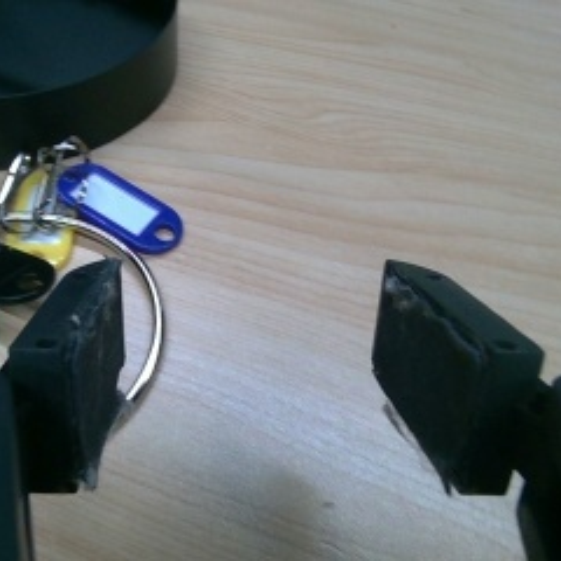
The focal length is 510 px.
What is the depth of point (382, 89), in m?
0.23
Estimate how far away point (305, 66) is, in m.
0.24
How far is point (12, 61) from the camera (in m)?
0.23
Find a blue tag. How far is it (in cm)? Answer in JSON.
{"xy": [118, 204], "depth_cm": 17.4}
